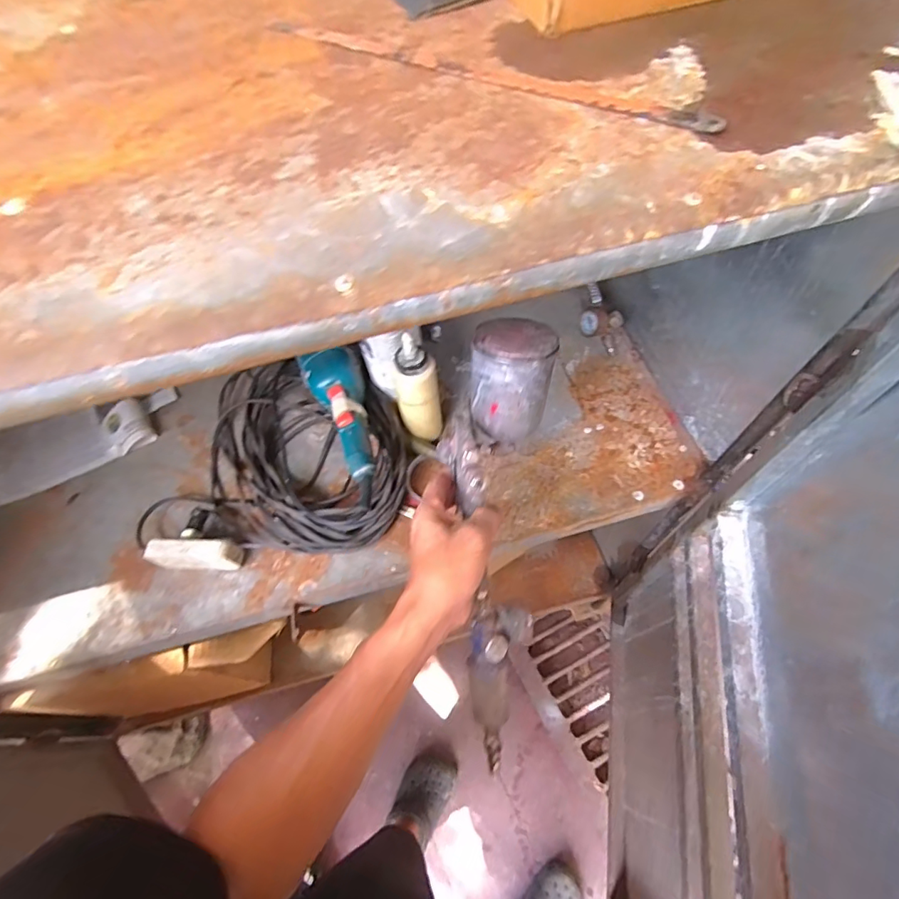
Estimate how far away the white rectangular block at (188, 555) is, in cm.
61.7
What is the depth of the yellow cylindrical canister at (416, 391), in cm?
62.0
